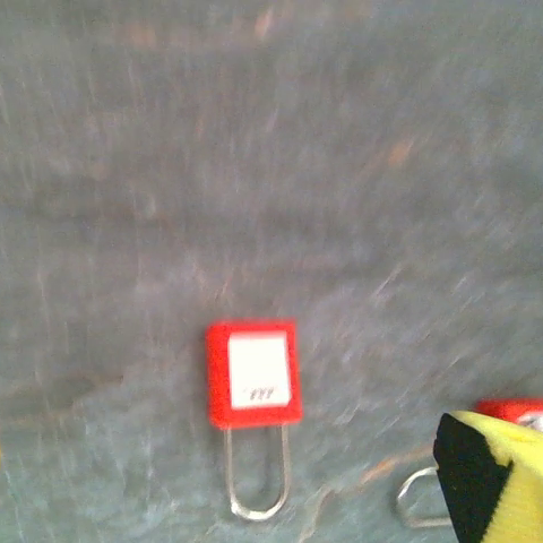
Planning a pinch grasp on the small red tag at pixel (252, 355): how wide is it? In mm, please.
40 mm.
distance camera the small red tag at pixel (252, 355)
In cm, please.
19.9 cm.
